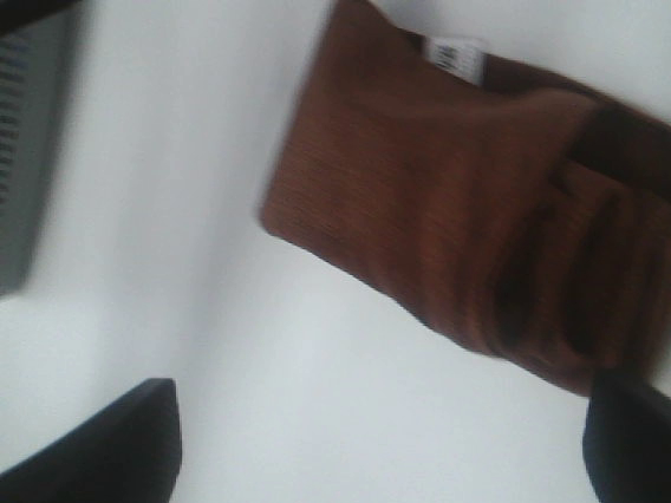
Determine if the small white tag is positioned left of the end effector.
No.

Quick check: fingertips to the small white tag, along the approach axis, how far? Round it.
Around 17 cm.

